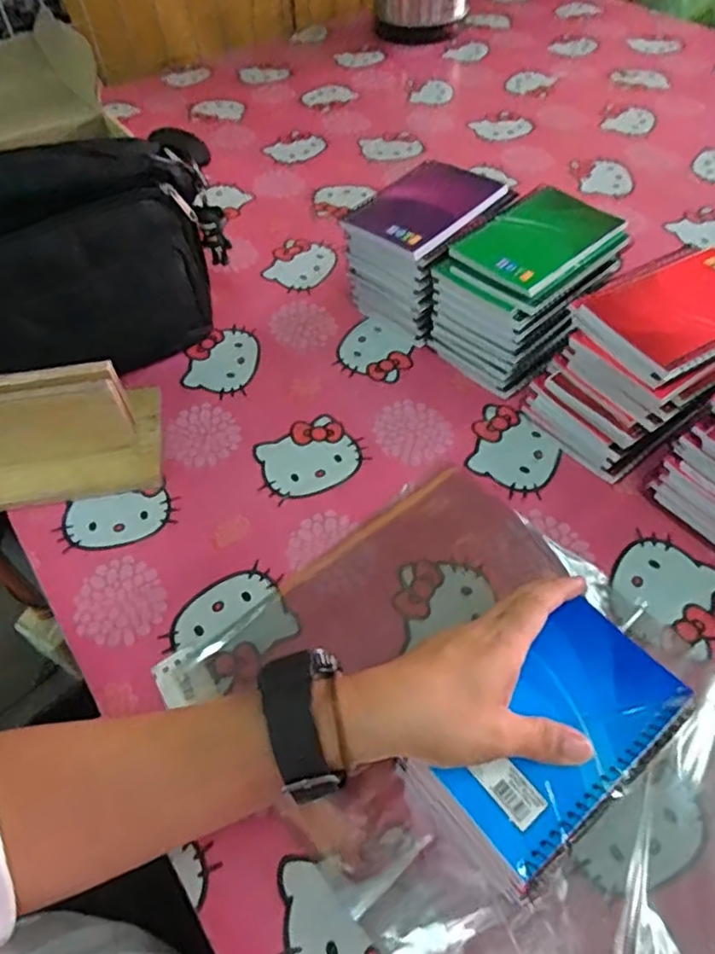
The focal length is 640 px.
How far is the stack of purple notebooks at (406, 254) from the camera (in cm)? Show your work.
Edges: (455, 166), (364, 316)
Actual size ≈ 16.2 cm
Apparent size = √((455 - 364)² + (316 - 166)²) = 175 px
Depth = focal length × actual size / apparent size = 640 × 16.2 / 175 = 59.2 cm
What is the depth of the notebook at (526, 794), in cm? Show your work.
Edges: (641, 647), (466, 838)
Actual size ≈ 13.4 cm
Apparent size = √((641 - 466)² + (838 - 647)²) = 259 px
Depth = focal length × actual size / apparent size = 640 × 13.4 / 259 = 33.1 cm
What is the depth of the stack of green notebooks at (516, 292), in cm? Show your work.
Edges: (577, 198), (453, 366)
Actual size ≈ 17.8 cm
Apparent size = √((577 - 453)² + (366 - 198)²) = 209 px
Depth = focal length × actual size / apparent size = 640 × 17.8 / 209 = 54.5 cm
